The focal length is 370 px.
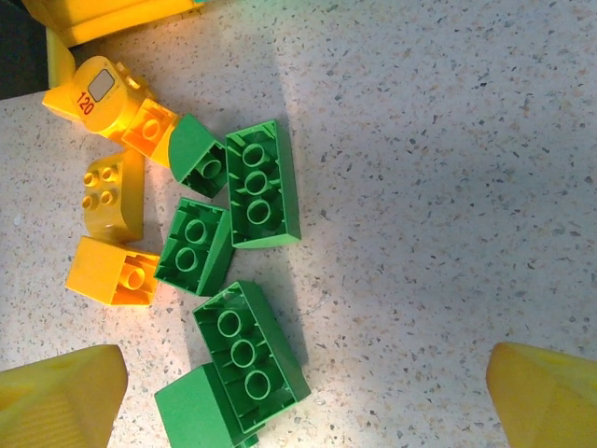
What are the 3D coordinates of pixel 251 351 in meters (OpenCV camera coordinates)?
(-0.024, 0.062, 0.183)

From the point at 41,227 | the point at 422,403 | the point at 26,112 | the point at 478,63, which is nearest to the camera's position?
the point at 422,403

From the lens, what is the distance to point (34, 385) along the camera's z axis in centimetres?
7.0

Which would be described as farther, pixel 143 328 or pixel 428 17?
pixel 143 328

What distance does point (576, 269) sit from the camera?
0.152 metres

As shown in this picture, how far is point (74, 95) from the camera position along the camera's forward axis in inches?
9.53

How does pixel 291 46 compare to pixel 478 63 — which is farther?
pixel 291 46

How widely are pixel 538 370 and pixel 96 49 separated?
35.4 centimetres

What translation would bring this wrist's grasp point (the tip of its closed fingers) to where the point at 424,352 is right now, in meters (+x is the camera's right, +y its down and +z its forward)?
(0.056, 0.022, 0.074)

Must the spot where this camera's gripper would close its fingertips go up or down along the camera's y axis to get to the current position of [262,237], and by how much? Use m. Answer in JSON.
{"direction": "up", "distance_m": 0.030}

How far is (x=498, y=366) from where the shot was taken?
0.089 meters

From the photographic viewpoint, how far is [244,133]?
20.0cm

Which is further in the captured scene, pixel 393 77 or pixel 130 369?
pixel 130 369

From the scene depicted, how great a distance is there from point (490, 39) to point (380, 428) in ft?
0.650

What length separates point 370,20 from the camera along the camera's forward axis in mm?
210

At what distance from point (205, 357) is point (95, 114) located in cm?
16.7

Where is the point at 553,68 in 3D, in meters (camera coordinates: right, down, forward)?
(0.120, -0.075, 0.171)

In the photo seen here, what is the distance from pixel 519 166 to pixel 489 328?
75mm

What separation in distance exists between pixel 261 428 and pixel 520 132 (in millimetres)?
193

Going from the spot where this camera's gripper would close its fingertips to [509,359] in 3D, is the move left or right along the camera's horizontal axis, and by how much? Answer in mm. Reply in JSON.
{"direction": "right", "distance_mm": 48}

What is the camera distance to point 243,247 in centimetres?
19.1

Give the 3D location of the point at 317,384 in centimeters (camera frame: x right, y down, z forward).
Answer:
(0.9, 7.8, 18.1)

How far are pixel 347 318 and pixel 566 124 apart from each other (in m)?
0.135

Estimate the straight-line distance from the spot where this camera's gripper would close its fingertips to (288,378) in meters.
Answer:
0.079

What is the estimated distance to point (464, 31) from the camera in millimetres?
189

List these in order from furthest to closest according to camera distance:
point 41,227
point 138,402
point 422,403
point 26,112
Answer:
1. point 26,112
2. point 41,227
3. point 138,402
4. point 422,403

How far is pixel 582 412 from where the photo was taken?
0.064 meters
